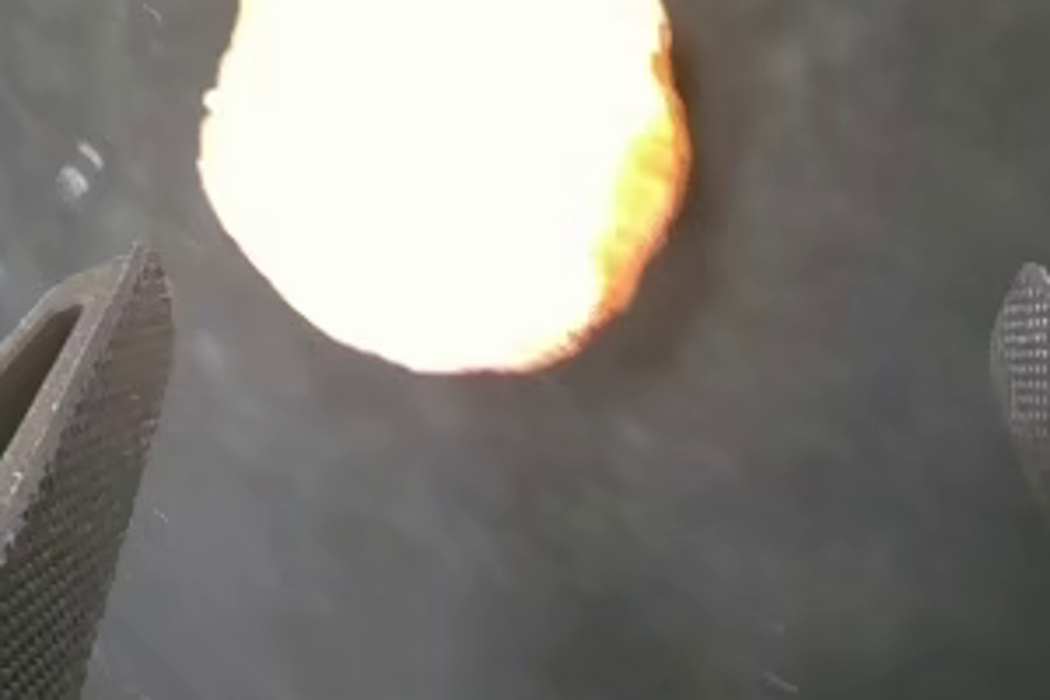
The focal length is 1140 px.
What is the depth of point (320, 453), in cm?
22.2
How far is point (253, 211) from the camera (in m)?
0.17
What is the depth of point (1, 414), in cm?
10.3
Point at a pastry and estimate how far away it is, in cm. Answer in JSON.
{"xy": [449, 113], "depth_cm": 15.9}
